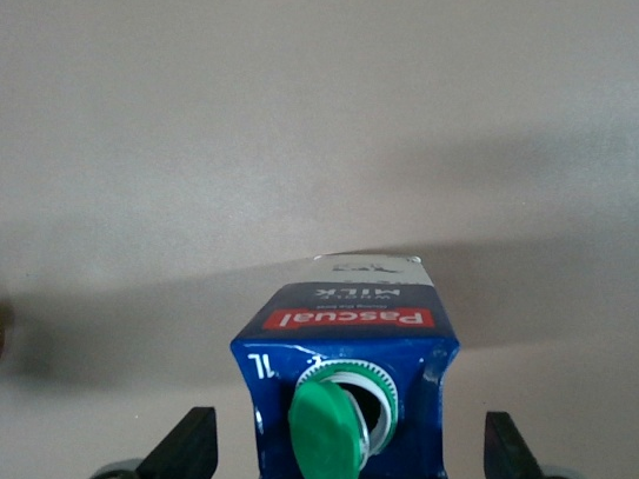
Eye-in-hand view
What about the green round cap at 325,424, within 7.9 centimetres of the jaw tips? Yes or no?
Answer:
yes
